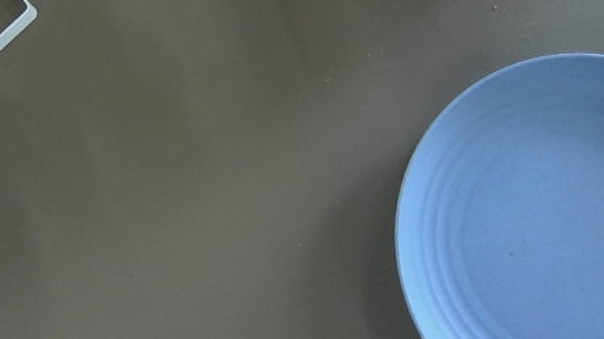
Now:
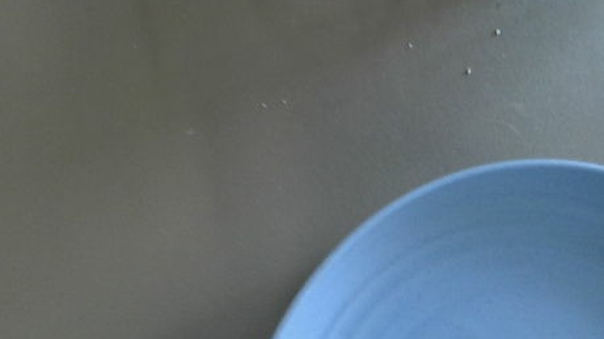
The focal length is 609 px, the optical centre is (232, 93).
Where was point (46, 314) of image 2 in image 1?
[271, 196]
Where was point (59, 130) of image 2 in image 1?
[252, 94]
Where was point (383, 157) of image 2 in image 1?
[448, 73]
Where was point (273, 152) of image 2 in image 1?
[379, 82]
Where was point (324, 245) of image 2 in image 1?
[421, 131]
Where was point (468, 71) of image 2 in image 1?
[494, 7]
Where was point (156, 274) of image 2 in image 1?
[326, 164]
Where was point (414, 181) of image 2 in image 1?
[470, 83]
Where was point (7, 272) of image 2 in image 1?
[244, 177]
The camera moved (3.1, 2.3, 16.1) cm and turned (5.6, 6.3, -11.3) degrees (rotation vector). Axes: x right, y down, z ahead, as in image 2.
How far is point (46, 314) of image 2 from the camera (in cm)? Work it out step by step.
In image 1: (271, 196)
Lens distortion: small
With the camera's turn undone = (271, 196) rotated by (-5.6, -6.3, 11.3) degrees = (177, 257)
Parallax in x = 177 − 46 = 131 px
Pixels from centre = 177 − 232 = -55 px
Depth = (focal length × move right − pixels from centre × move ahead) / parallax = (609 × 3.1 − (-55) × 16.1) / 131 = (1887.9 − (-885.5)) / 131 = 2773.4 / 131 = 21.2 cm
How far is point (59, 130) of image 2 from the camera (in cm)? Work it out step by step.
In image 1: (252, 94)
Lens distortion: small
With the camera's turn undone = (252, 94) rotated by (-5.6, -6.3, 11.3) degrees = (179, 151)
Parallax in x = 179 − 59 = 120 px
Pixels from centre = 179 − 232 = -53 px
Depth = (focal length × move right − pixels from centre × move ahead) / parallax = (609 × 3.1 − (-53) × 16.1) / 120 = (1887.9 − (-853.3)) / 120 = 2741.2 / 120 = 22.8 cm
